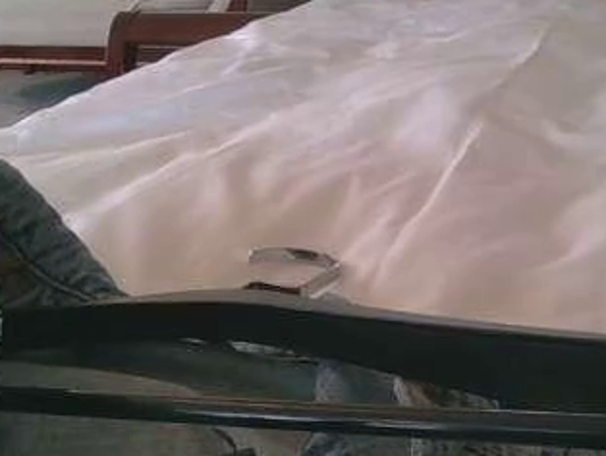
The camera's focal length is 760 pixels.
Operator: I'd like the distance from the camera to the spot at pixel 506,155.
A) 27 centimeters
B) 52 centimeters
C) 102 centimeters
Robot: B)
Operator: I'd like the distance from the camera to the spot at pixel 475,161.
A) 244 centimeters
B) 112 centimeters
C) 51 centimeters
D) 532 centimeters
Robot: C)
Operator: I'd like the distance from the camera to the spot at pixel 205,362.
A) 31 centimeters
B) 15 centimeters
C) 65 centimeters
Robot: A)
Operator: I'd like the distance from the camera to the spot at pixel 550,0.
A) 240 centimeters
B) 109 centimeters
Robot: B)
